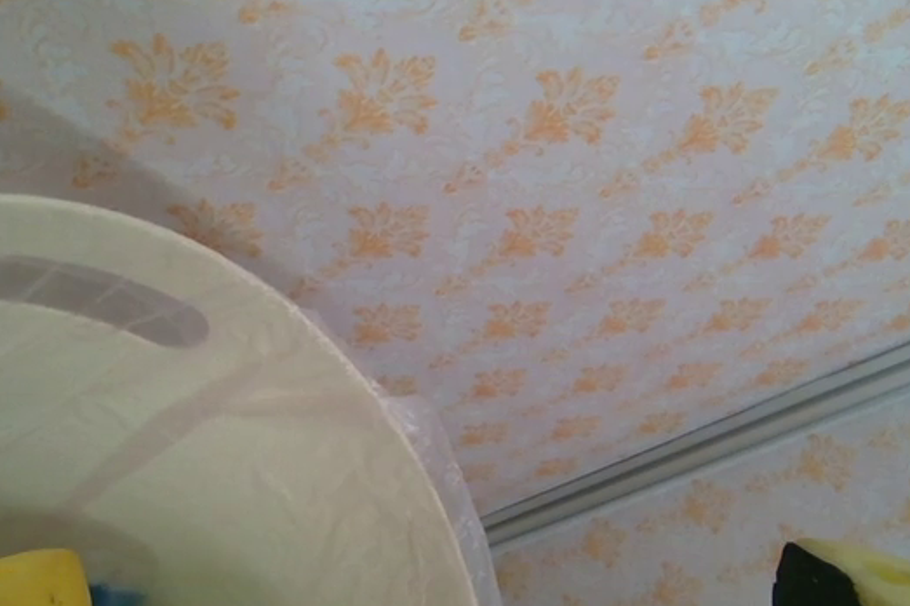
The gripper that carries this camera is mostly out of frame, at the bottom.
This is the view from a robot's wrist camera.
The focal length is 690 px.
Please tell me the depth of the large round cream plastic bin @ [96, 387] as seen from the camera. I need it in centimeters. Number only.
28.0
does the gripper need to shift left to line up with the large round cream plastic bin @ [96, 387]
Yes
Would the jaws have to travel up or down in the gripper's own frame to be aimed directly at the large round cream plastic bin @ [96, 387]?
down
